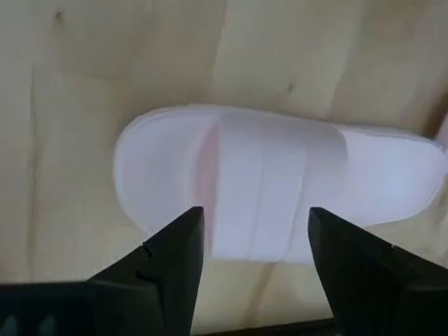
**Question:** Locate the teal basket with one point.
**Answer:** I'd need a view that shows the teal basket, and this one doesn't.

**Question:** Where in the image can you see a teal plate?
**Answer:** I can't find the teal plate in this picture.

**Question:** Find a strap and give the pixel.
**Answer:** (262, 202)

